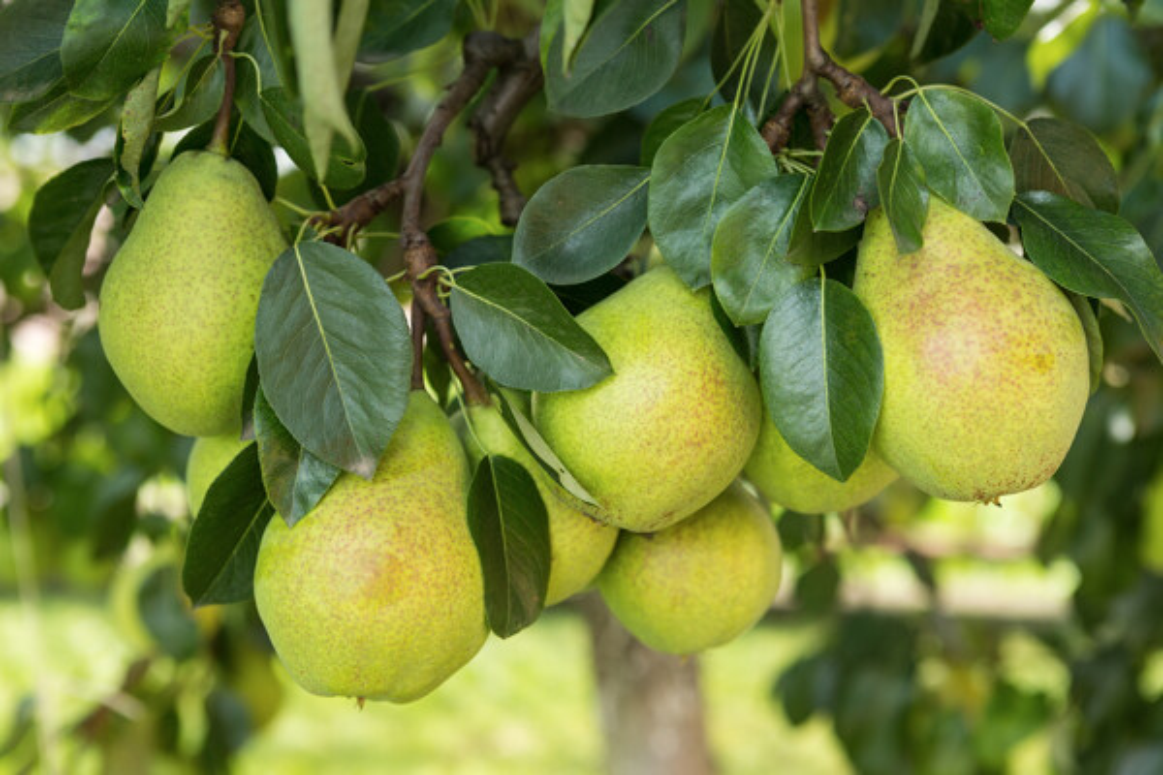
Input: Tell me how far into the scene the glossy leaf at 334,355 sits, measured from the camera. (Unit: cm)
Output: 56.0 centimetres.
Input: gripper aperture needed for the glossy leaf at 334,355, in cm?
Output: 4.7 centimetres.
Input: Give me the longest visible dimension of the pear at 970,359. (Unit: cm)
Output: 9.1 centimetres.
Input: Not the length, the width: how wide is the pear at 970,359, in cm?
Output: 6.2 centimetres.
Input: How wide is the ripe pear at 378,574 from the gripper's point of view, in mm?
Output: 72 millimetres.
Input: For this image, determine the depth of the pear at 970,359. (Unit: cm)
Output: 54.5 centimetres.
